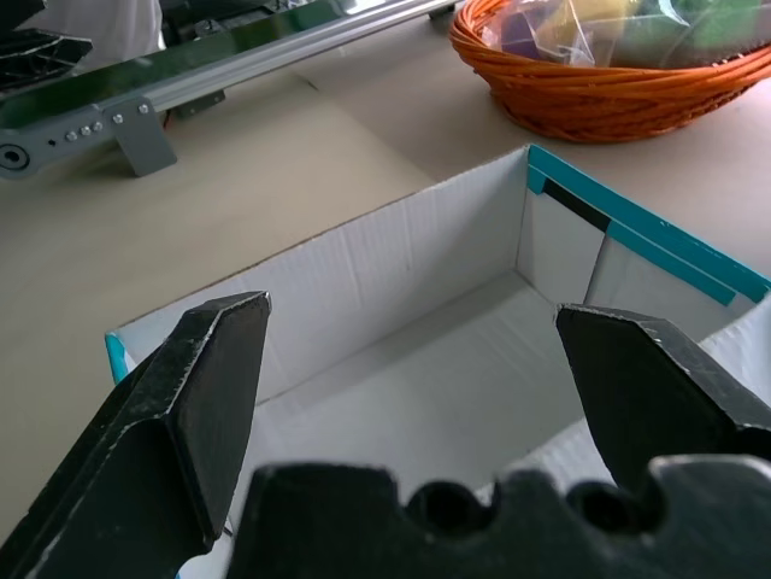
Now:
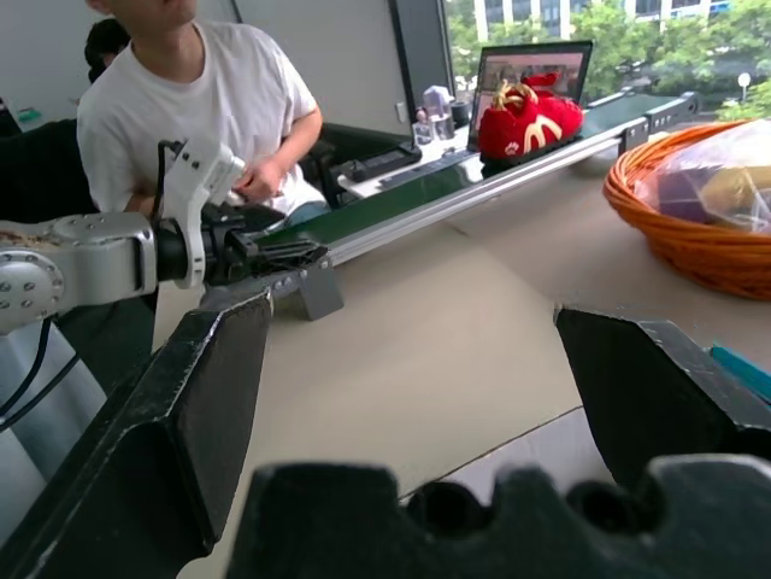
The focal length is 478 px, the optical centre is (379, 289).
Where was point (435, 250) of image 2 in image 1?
[282, 106]
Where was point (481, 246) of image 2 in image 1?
[330, 101]
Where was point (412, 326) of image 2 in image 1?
[252, 182]
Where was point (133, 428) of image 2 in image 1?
on the gripper
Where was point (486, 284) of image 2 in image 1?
[332, 137]
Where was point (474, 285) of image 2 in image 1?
[319, 139]
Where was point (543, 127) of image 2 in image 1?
out of view
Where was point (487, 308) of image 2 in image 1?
[330, 160]
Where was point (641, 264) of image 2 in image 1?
[482, 111]
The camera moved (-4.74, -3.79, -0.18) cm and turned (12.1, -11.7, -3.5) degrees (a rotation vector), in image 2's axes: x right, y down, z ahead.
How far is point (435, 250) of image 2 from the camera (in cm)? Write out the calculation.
Same point in image 1: (282, 106)
Lens distortion: small
Without the rotation = (282, 106) rotated by (-12.1, 11.7, 3.5) degrees = (391, 215)
Parallax in x = 391 - 435 = -44 px
Pixels from centre = 391 - 379 = 12 px
Depth = (focal length * move right - pixels from centre * move ahead) / parallax = (478 * (-4.74) - 12 * (-0.18)) / (-44) = (-2265.72 - (-2.16)) / (-44) = -2263.56 / (-44) = 51.4 cm
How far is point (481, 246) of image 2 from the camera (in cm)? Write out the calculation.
Same point in image 1: (330, 101)
Lens distortion: small
Without the rotation = (330, 101) rotated by (-12.1, 11.7, 3.5) degrees = (436, 211)
Parallax in x = 436 - 481 = -45 px
Pixels from centre = 436 - 379 = 57 px
Depth = (focal length * move right - pixels from centre * move ahead) / parallax = (478 * (-4.74) - 57 * (-0.18)) / (-45) = (-2265.72 - (-10.26)) / (-45) = -2255.46 / (-45) = 50.1 cm
